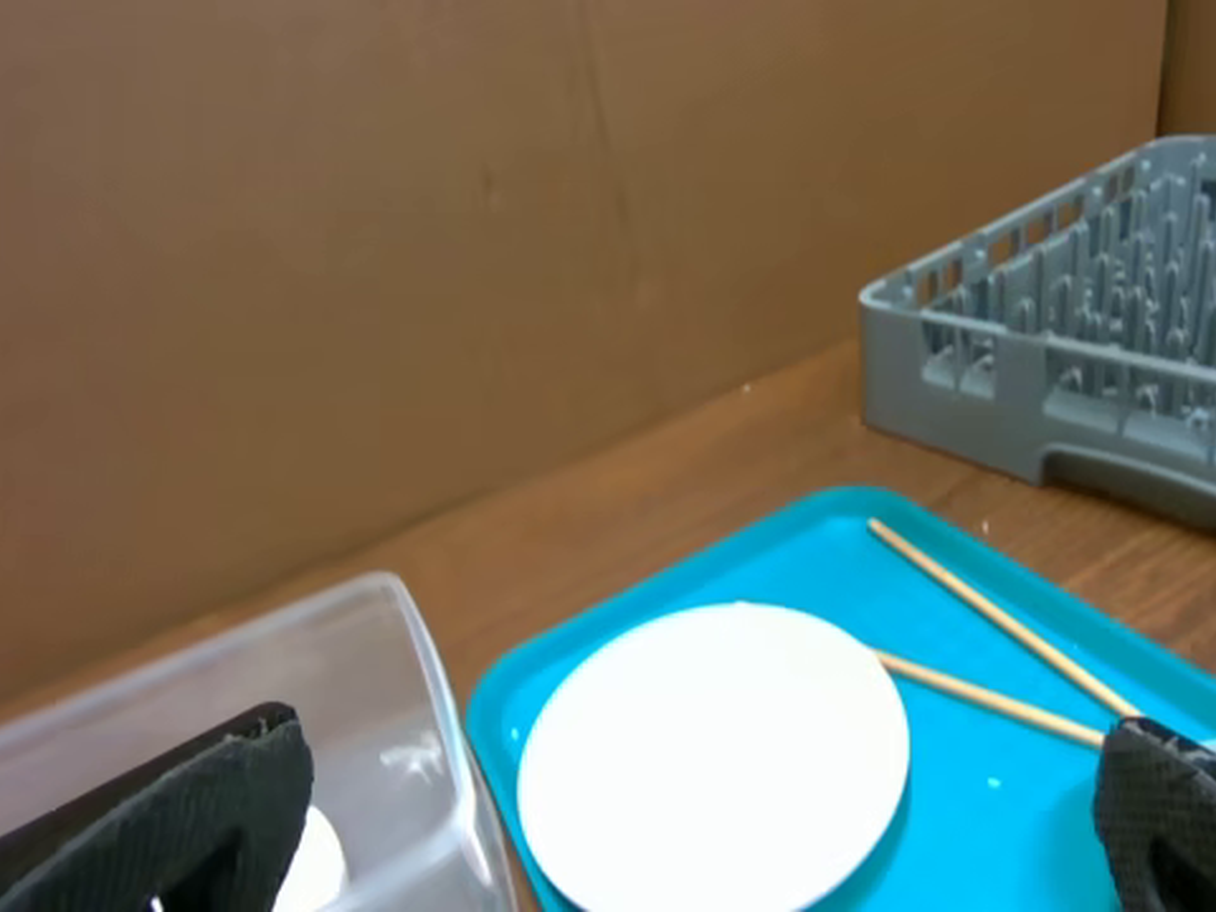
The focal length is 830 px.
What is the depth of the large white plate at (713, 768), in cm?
39.9
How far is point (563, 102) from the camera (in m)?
0.60
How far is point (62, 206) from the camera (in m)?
0.48
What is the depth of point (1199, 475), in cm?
46.4
